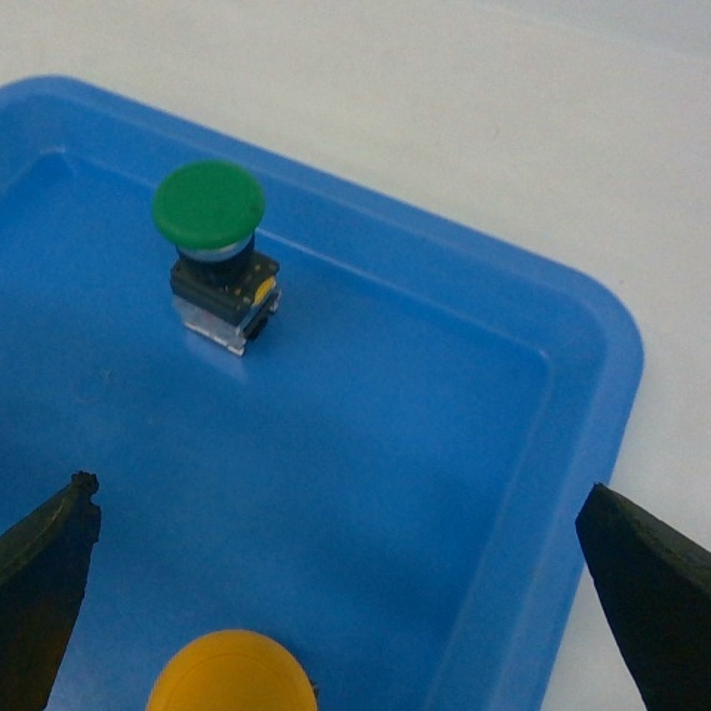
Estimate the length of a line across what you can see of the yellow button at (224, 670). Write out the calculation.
Real span ≈ 3.3 cm
Endpoints: (163, 670), (304, 670)
Apparent span = 304 − 163 = 141 px
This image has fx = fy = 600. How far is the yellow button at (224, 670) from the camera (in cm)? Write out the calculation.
Depth = focal length × real span / apparent span = 600 × 3.3 / 141 = 14.0 cm
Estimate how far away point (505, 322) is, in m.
0.255
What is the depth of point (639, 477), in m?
0.230
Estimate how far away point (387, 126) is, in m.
0.332
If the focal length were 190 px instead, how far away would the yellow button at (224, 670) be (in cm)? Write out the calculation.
Depth = focal length × real span / apparent span = 190 × 3.3 / 141 = 4.4 cm
